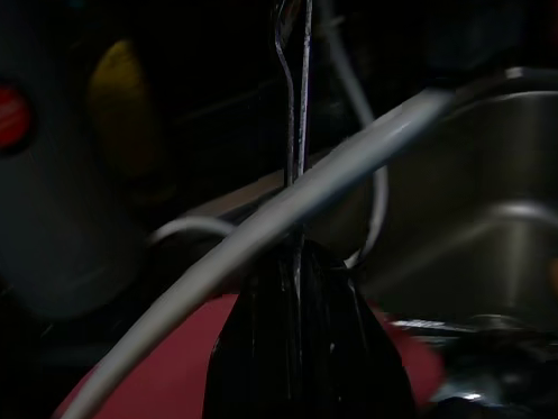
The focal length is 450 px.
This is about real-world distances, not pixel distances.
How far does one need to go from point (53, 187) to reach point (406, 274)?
462 millimetres

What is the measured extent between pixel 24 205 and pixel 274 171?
0.901ft

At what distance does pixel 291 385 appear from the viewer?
0.069 metres

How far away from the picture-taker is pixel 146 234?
38.2 centimetres

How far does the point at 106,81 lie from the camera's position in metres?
0.419

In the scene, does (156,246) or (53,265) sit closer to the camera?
(53,265)

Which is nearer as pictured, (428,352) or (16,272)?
(428,352)

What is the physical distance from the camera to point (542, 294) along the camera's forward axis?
570mm

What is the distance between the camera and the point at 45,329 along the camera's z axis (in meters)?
0.329

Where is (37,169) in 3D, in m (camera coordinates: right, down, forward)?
(-0.151, -0.025, 0.272)

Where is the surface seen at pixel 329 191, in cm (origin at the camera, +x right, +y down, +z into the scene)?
(1.0, -0.3, 8.5)

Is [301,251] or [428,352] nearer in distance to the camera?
[301,251]

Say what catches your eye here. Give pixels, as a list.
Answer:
- thin metal fork (294,60)

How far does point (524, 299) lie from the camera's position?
22.50 inches

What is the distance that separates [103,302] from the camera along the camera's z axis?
1.094 feet

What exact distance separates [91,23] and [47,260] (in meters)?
0.218

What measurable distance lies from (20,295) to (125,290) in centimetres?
7.4

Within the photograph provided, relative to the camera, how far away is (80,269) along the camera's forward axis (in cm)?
31.3
